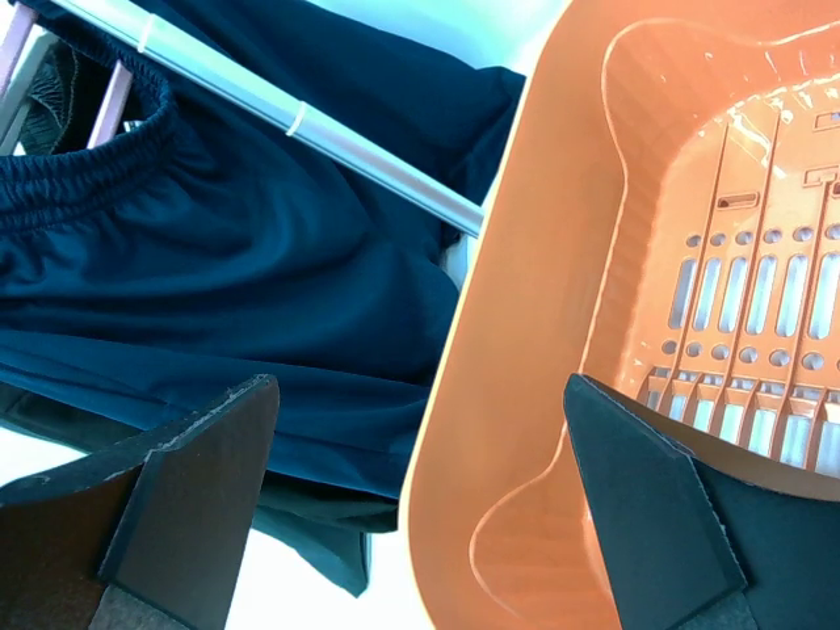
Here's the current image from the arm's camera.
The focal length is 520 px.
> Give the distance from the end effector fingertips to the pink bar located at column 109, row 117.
33.1cm
